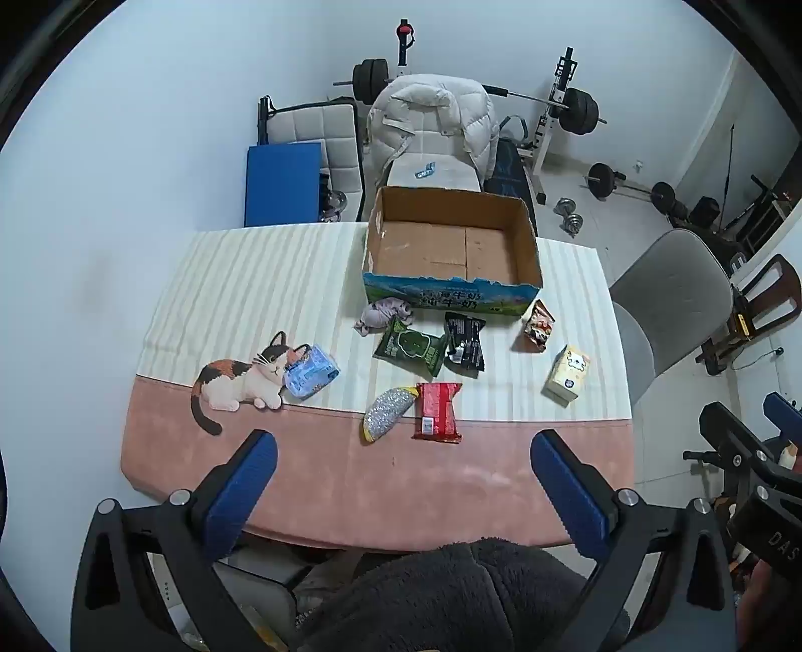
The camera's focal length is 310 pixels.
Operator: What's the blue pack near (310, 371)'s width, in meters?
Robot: 0.065 m.
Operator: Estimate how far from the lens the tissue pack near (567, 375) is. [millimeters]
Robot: 529 mm.
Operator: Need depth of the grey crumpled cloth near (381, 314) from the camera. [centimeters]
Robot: 58.3 cm.
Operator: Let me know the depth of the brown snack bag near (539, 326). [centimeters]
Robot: 57.8 cm.
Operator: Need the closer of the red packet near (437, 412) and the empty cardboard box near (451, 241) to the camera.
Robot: The red packet.
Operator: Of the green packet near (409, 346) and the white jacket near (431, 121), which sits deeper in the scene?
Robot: The white jacket.
